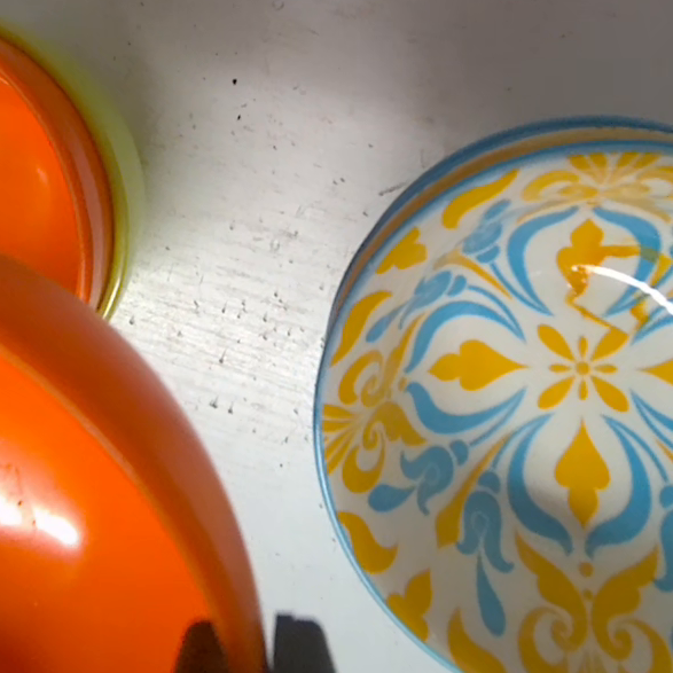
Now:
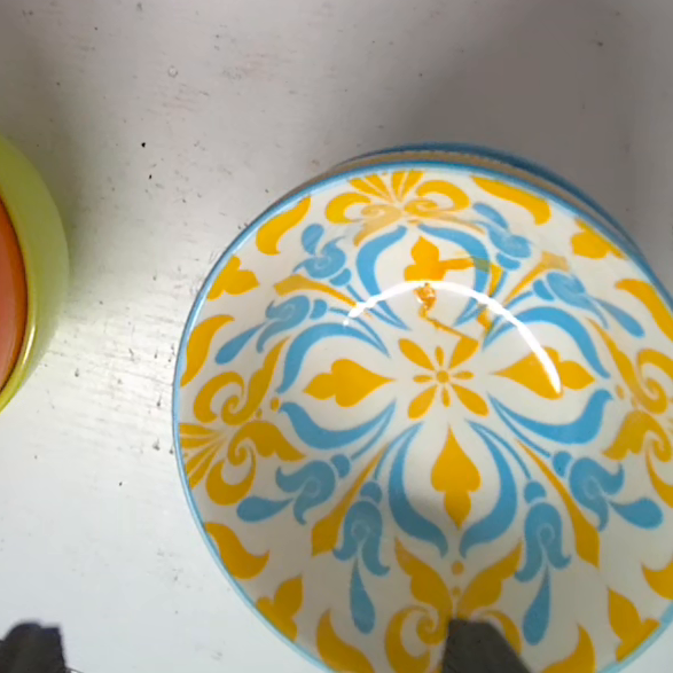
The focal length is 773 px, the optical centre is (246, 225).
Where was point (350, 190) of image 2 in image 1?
[564, 168]
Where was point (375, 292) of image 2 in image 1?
[520, 272]
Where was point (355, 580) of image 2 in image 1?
[481, 577]
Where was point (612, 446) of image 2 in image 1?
out of view
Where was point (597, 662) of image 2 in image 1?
out of view
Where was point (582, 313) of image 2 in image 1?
out of view
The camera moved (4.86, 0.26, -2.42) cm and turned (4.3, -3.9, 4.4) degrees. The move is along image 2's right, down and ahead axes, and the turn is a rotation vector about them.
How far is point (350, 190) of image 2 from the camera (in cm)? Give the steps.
In image 1: (564, 168)
Lens distortion: small
Without the rotation = (564, 168) rotated by (-4.3, 3.9, -4.4) degrees = (623, 198)
Parallax in x = 623 - 350 = 273 px
Pixels from centre = 623 - 246 = 377 px
Depth = (focal length * move right - pixels from centre * move ahead) / parallax = (773 * 4.86 - 377 * (-2.42)) / 273 = (3756.78 - (-912.34)) / 273 = 4669.12 / 273 = 17.1 cm
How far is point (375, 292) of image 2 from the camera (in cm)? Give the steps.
In image 1: (520, 272)
Lens distortion: small
Without the rotation = (520, 272) rotated by (-4.3, 3.9, -4.4) degrees = (588, 309)
Parallax in x = 588 - 375 = 213 px
Pixels from centre = 588 - 246 = 342 px
Depth = (focal length * move right - pixels from centre * move ahead) / parallax = (773 * 4.86 - 342 * (-2.42)) / 213 = (3756.78 - (-827.64)) / 213 = 4584.42 / 213 = 21.5 cm
